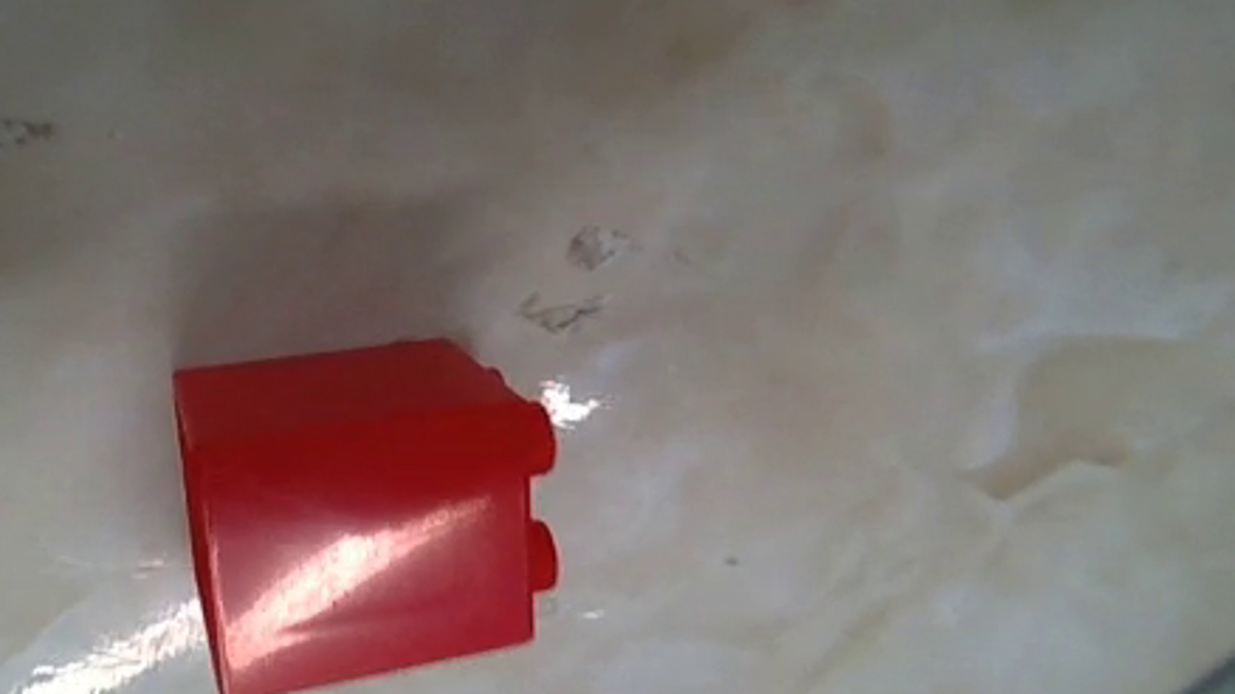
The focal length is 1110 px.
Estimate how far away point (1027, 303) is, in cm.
18.6
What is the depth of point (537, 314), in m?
0.16
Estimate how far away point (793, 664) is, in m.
0.19
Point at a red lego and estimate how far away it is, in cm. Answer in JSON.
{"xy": [370, 540], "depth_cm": 12.5}
